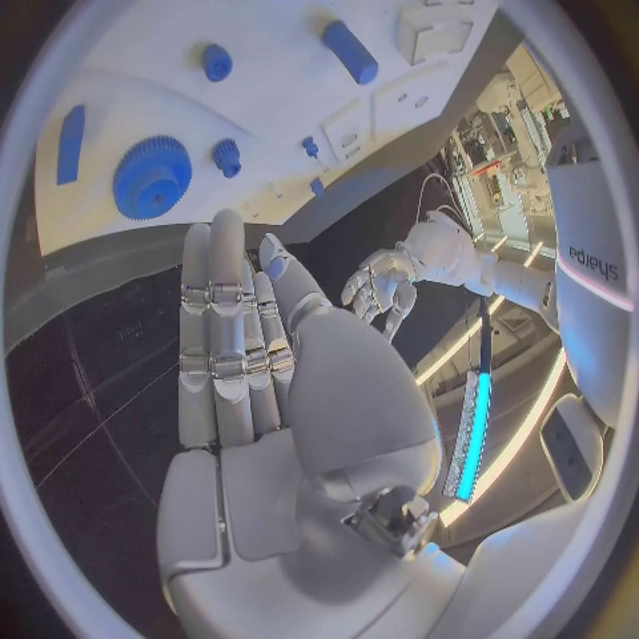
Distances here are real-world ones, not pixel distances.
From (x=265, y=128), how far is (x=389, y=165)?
41.5 centimetres

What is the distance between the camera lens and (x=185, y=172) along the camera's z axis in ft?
0.308

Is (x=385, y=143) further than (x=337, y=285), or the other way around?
(x=337, y=285)

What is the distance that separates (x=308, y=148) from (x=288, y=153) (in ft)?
0.078

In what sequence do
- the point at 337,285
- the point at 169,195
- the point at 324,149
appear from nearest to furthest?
the point at 169,195
the point at 324,149
the point at 337,285

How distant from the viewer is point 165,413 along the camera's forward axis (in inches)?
20.97

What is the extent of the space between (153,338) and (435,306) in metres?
1.779

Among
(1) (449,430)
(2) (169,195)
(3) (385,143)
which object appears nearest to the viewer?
(2) (169,195)

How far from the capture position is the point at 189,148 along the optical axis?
0.092 meters

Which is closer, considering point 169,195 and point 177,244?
point 169,195

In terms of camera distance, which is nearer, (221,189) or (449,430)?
(221,189)

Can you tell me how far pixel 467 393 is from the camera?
499 mm

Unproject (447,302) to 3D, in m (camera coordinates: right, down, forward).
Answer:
(1.108, -0.107, 1.246)

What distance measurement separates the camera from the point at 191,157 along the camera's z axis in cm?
10.0

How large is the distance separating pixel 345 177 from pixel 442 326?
142.9cm

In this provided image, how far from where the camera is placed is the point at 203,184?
136mm

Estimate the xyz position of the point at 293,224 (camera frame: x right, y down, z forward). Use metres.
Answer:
(-0.055, -0.203, 0.455)

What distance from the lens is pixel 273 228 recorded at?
0.387 metres

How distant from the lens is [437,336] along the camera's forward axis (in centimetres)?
131.2

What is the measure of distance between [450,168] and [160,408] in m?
1.399

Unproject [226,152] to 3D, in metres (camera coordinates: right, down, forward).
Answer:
(-0.070, -0.107, 0.110)

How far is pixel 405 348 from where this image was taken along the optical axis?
133.3 centimetres

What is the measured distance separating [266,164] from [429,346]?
1.580m
